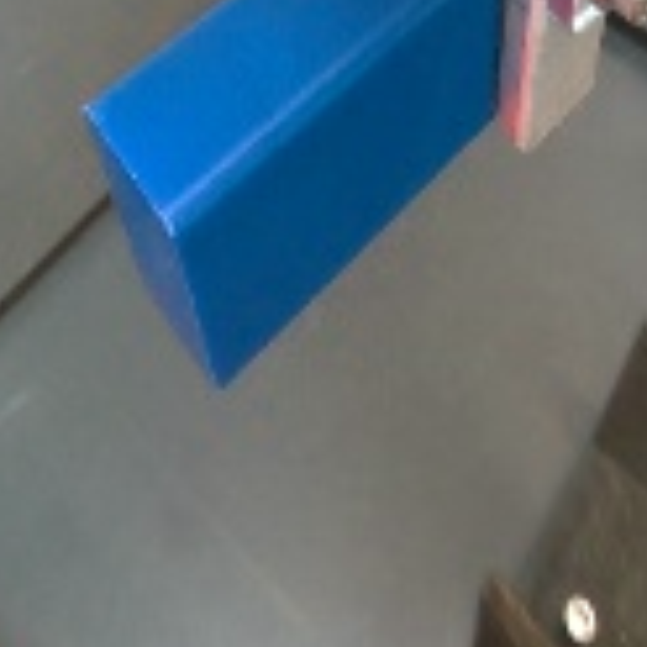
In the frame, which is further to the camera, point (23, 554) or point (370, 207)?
point (23, 554)

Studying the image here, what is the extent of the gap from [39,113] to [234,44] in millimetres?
255

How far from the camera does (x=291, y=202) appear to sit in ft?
0.372

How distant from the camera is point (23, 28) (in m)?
0.339

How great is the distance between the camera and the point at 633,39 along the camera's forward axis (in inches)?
14.78

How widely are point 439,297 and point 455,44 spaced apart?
0.704ft

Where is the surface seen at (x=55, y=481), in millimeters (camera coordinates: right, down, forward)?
(-97, 42, 322)

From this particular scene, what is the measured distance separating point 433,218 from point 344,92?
242mm

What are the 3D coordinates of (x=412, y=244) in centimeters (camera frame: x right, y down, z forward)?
(3.8, -2.5, 34.5)

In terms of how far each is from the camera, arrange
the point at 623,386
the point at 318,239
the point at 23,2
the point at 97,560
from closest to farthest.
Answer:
1. the point at 318,239
2. the point at 623,386
3. the point at 97,560
4. the point at 23,2

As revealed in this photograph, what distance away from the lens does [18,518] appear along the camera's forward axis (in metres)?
0.318

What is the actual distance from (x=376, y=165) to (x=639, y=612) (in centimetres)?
20.0

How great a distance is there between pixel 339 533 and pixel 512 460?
6.6 cm

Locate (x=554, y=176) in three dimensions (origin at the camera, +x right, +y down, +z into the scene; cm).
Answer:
(10.2, -4.8, 35.0)

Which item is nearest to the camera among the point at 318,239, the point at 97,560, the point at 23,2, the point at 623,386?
the point at 318,239

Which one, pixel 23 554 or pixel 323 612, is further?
pixel 23 554

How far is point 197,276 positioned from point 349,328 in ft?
0.742

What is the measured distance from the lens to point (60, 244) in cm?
35.5

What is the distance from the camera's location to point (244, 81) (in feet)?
0.363

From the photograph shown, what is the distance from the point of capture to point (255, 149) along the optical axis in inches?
4.17

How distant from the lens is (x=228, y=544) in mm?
306

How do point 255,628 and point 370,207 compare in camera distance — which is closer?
point 370,207

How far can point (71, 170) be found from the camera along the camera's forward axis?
35.3cm
